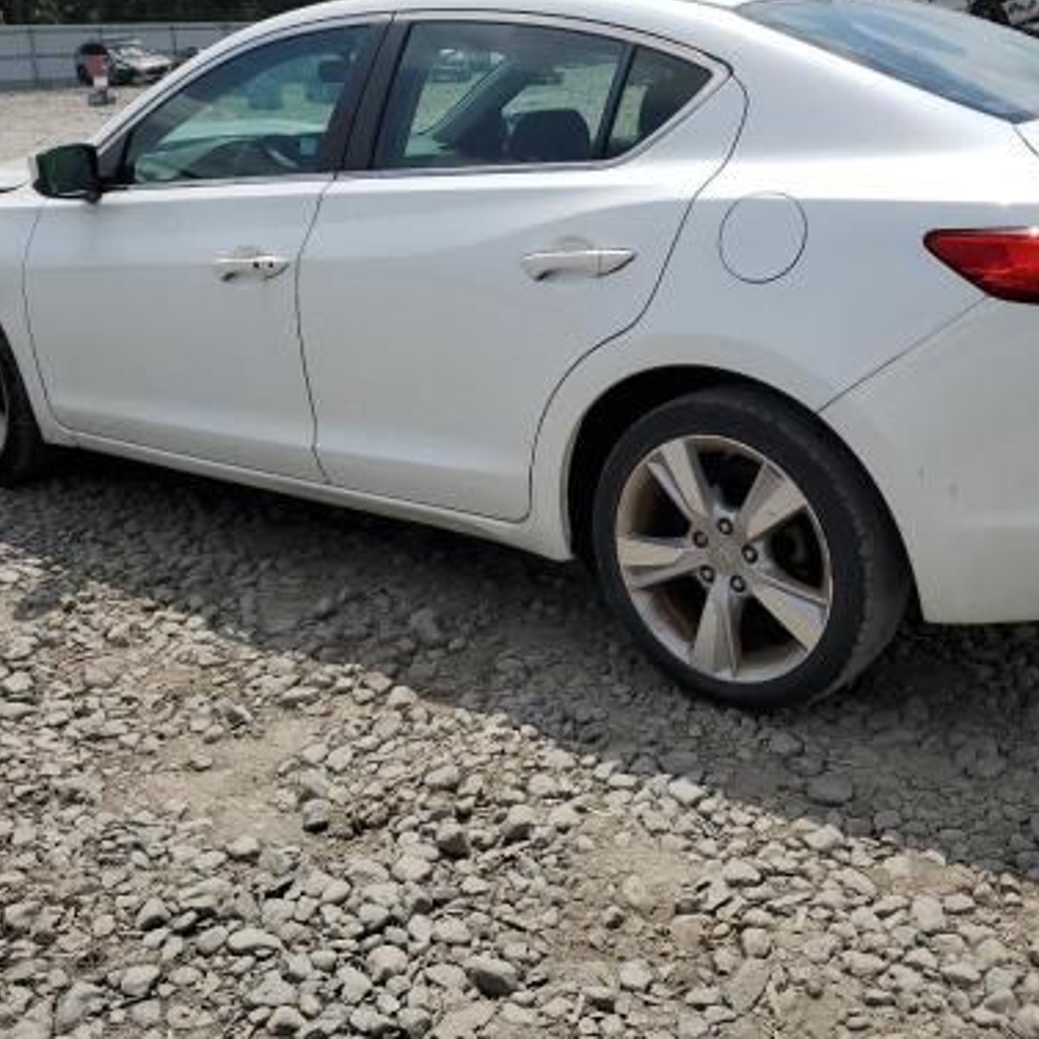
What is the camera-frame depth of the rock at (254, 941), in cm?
248.6
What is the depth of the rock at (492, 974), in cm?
237.7
